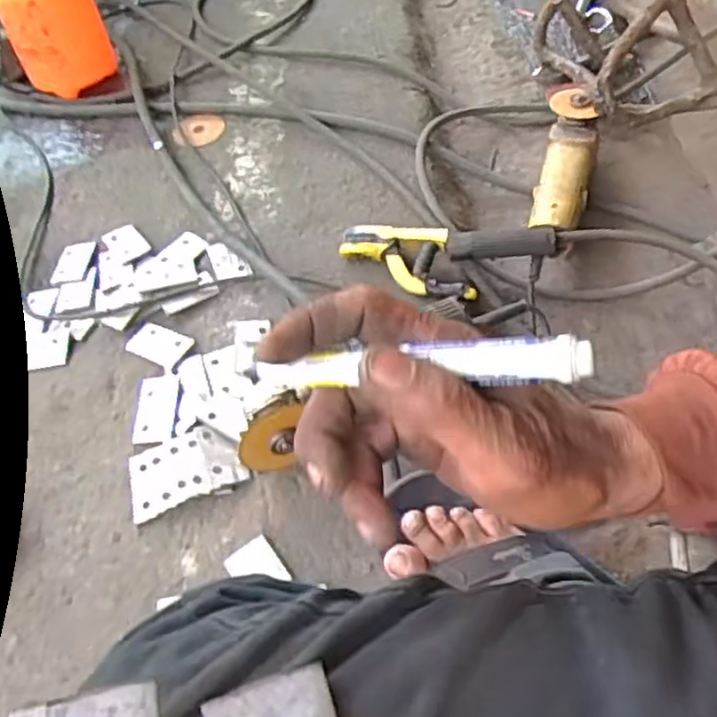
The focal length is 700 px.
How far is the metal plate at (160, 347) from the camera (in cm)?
77.0
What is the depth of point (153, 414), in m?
0.712
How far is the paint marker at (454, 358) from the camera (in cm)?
25.1
